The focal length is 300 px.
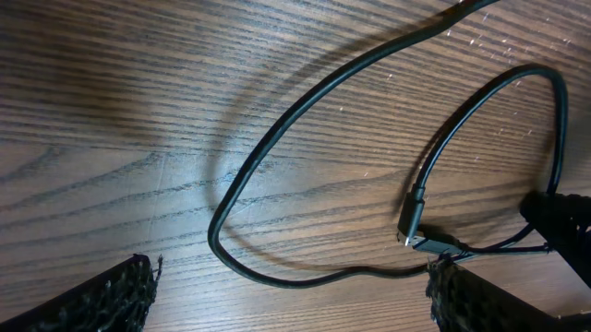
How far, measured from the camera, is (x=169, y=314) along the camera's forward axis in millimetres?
176

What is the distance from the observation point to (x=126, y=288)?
0.081 meters

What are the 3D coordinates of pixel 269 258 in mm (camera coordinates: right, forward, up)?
(-16, 171, -53)

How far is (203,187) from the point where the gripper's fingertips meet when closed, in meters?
0.061

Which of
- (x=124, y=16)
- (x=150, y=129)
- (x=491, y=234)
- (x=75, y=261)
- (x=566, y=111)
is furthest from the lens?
(x=491, y=234)

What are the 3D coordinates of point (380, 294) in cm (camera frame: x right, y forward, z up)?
(6.4, 22.7, -9.7)

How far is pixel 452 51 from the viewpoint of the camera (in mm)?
127

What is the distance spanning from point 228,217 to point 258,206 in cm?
1.5

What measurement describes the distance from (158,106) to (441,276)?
0.111 metres

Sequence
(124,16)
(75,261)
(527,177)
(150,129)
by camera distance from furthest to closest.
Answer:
(527,177) → (75,261) → (150,129) → (124,16)

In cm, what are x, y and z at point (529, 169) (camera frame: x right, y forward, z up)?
(14.7, 18.7, -0.2)

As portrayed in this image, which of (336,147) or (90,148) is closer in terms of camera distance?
(90,148)

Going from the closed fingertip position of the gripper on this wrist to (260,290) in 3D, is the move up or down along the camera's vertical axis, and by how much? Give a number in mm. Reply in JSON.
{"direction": "down", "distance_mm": 44}

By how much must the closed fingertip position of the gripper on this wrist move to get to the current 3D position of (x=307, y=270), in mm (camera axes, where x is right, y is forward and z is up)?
(8, 91, -31)

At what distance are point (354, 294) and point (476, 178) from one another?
0.378 feet

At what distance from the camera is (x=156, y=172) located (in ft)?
0.405

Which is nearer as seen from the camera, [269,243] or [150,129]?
[150,129]

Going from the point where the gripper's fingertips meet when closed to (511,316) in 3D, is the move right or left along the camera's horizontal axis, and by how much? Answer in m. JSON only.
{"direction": "right", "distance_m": 0.046}

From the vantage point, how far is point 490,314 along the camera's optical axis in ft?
0.225

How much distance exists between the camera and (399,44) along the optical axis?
0.117 m

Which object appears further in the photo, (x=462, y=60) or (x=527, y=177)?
(x=527, y=177)

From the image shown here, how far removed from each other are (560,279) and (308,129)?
0.344 metres

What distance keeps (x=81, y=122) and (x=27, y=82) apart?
1.8cm

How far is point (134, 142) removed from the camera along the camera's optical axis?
0.114 m

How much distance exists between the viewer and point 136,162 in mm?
119

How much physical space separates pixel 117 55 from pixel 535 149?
0.719 ft

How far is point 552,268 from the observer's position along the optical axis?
0.284 m
